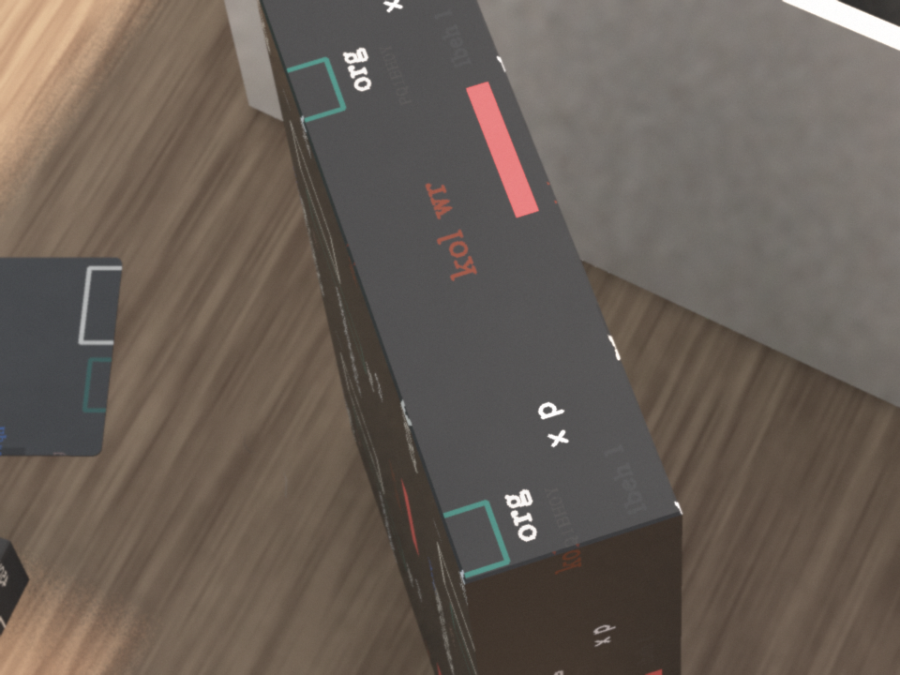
Depth reading at the spot at pixel <264, 63>? Tell me briefly.
About 107.6 centimeters from the camera.

Give the 3D distance separating the spot at pixel <721, 433> and the spot at pixel <642, 12>. Tell me briefly.
About 19.5 centimeters, straight-line.

Taking depth into account, what's the distance between the spot at pixel <346, 342> and the spot at pixel <18, 283>? Tell me briefly.
Around 23.5 centimeters, point to point.

How far would I have to move to get from the spot at pixel <729, 261> to the spot at pixel <614, 112> in a straight line? Tell me briefly.
It's about 8.0 centimeters.

Can you tell how far the spot at pixel <614, 112> is from the camera? Tell me briefly.
96.4 centimeters, roughly.

Camera-to-spot at pixel <18, 283> range? Tell me briefly.
108.4 centimeters or so.

